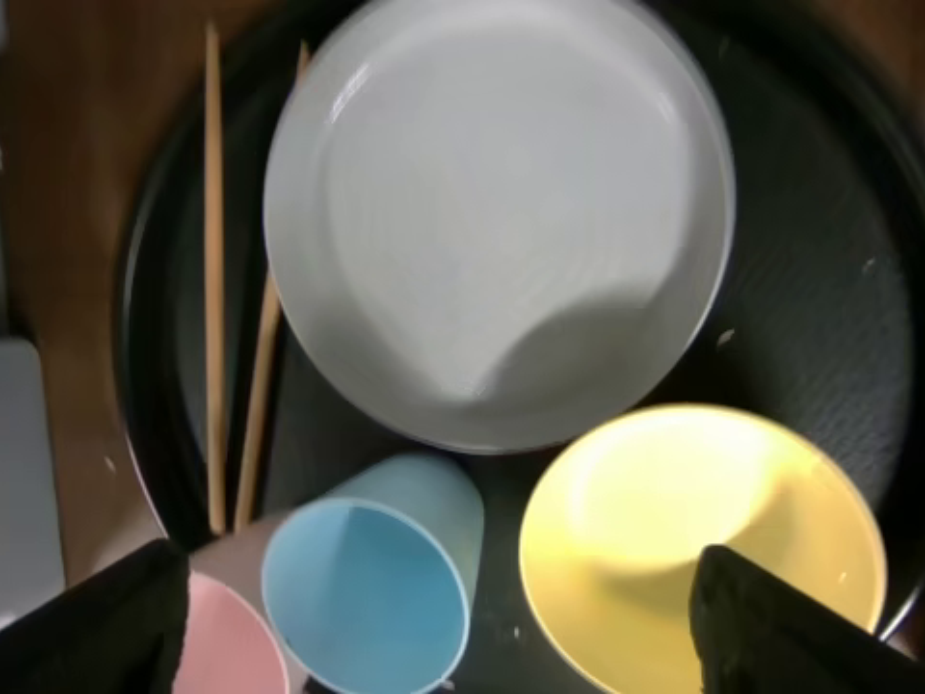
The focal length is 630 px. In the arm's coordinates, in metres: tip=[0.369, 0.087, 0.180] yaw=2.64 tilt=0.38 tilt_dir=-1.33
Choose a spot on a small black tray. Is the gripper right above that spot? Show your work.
Small black tray: at (837, 346)
Where the gripper would land: (550, 364)
Error right in the picture ~ 0.109 m
Error up in the picture ~ 0.013 m
Picture right, in the arm's axes = (cos(yaw), sin(yaw)) = (cos(2.64), sin(2.64)) = (-0.877, 0.481)
Picture up, in the arm's axes = (-sin(yaw), cos(yaw)) = (-0.481, -0.877)
Move = error right * picture right + error up * picture up = 0.109 * (-0.877, 0.481) + 0.013 * (-0.481, -0.877) = (-0.102, 0.041) m
Goal = tip + move = (0.369, 0.087) + (-0.102, 0.041) = (0.267, 0.128) m
Distance to move = sqrt((-0.102)**2 + 0.041**2) = 0.110 m
Lined up (within 0.02 m)? 0.110 >= 0.02, so no
